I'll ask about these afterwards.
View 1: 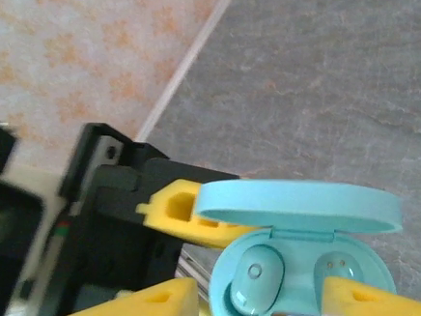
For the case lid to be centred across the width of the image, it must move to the left.
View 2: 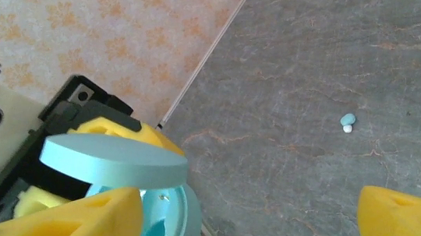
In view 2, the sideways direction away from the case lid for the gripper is right.
